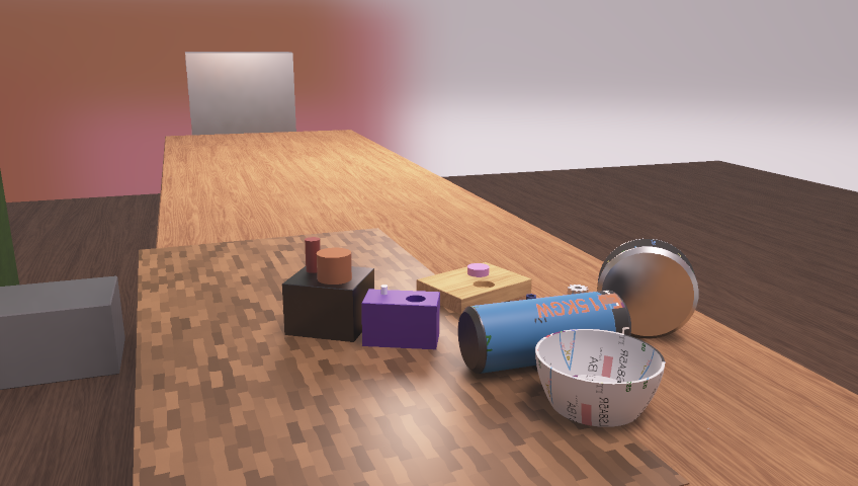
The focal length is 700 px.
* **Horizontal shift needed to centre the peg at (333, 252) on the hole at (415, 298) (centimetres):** 8
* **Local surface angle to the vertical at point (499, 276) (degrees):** 90
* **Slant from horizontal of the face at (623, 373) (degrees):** 67
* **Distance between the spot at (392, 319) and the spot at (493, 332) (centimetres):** 10
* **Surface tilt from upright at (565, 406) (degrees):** 24
